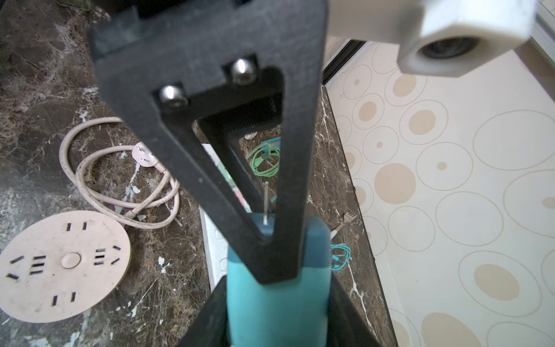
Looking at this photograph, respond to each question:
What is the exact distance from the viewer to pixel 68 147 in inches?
10.13

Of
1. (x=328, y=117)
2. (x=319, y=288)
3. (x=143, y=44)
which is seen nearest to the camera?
(x=143, y=44)

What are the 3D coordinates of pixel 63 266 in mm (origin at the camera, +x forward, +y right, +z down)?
(198, -218, 91)

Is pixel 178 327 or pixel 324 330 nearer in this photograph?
pixel 324 330

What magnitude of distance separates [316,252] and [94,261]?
0.866 feet

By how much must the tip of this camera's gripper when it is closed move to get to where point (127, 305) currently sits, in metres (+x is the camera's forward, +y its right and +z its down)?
(0.140, -0.180, 0.100)

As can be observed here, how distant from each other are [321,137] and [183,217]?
16.90 inches

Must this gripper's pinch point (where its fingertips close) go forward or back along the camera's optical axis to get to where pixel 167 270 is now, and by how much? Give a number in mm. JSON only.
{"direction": "forward", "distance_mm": 174}

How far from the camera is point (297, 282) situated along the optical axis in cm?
7.3

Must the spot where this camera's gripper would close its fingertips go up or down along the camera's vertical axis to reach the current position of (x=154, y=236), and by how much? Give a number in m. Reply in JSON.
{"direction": "down", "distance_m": 0.035}

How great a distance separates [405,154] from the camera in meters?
0.511

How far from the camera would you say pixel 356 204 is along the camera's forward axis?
56.0 centimetres

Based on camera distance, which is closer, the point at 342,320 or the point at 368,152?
the point at 342,320

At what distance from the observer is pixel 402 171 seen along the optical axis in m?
0.513

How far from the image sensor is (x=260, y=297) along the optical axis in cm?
7.3

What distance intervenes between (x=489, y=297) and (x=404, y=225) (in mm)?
180

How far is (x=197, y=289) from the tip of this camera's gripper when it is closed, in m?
0.242

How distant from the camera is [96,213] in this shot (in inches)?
8.96

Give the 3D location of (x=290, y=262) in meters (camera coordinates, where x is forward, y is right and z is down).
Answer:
(0.067, 0.005, 0.030)

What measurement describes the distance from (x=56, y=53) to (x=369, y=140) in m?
0.686

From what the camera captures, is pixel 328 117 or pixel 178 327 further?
pixel 328 117

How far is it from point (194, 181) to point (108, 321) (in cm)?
28.1

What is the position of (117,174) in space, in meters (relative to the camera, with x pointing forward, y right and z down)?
(0.276, -0.227, 0.004)

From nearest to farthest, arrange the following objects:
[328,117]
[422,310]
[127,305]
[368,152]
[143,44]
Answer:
1. [143,44]
2. [127,305]
3. [422,310]
4. [368,152]
5. [328,117]

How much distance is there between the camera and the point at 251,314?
0.073 meters

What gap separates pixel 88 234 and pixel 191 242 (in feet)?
0.390

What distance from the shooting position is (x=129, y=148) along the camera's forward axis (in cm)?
29.0
